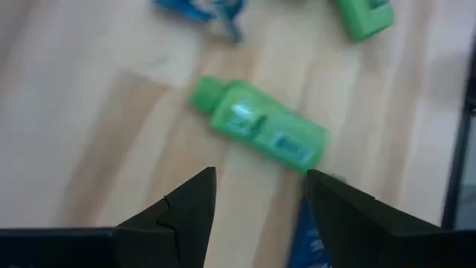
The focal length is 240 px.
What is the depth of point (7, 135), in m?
0.135
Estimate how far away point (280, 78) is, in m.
0.195
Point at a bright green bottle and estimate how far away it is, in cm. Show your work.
Pixel: (250, 116)
Endpoints: (196, 88), (323, 152)
Size in pixels = √((323 - 196)² + (152 - 88)²) = 142 px
Physical size ≈ 9.7 cm
Distance from the camera = focal length × physical size / size in pixels = 240 × 9.7 / 142 = 16.4 cm
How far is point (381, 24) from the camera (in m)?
0.193
